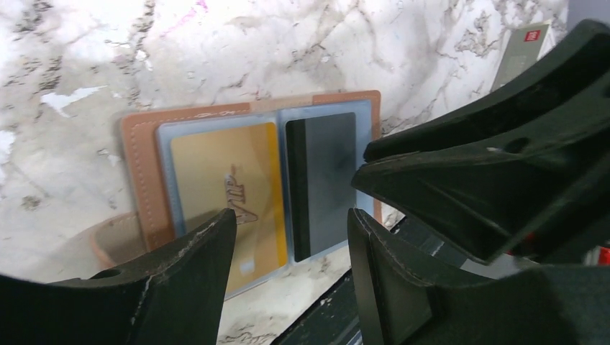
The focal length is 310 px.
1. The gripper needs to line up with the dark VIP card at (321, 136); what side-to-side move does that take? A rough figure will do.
Right: 15 millimeters.
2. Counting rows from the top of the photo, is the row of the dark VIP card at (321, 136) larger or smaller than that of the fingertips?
Smaller.
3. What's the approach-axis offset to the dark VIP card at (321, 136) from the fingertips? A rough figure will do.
53 millimeters.
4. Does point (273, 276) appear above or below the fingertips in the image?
Below.
